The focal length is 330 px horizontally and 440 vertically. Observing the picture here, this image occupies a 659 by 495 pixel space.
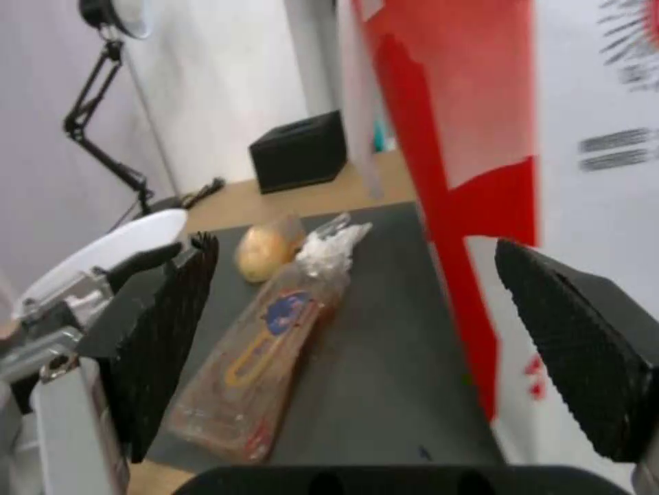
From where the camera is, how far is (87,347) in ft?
0.245

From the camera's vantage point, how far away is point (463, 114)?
0.161 meters

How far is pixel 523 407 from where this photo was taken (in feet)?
0.593

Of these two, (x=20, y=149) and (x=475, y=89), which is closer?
(x=475, y=89)

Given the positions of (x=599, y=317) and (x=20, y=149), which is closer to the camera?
(x=599, y=317)

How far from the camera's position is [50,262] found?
110.9 cm

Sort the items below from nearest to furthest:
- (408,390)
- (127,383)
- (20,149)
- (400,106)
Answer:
(127,383) → (400,106) → (408,390) → (20,149)

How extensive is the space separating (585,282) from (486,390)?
13.6 cm

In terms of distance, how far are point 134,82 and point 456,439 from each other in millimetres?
1096

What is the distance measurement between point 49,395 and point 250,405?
0.240 meters

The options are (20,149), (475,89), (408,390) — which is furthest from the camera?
(20,149)

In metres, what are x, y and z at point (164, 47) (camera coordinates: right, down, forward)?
(-0.461, -0.423, 0.926)

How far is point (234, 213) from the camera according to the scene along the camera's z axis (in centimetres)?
79.1

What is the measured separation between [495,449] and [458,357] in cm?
8.2

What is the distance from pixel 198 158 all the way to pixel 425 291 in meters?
0.869

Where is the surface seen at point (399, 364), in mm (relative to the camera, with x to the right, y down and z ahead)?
(68, 84, 327)

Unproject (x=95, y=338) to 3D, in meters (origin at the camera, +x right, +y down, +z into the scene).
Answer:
(-0.054, 0.015, 0.077)

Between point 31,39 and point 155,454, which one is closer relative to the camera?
point 155,454

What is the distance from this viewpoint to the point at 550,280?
0.096 meters

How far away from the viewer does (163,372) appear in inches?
3.48

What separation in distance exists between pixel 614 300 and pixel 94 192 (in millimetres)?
1488

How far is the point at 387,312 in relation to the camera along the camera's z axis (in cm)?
38.6

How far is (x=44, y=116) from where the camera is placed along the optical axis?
1.121 metres
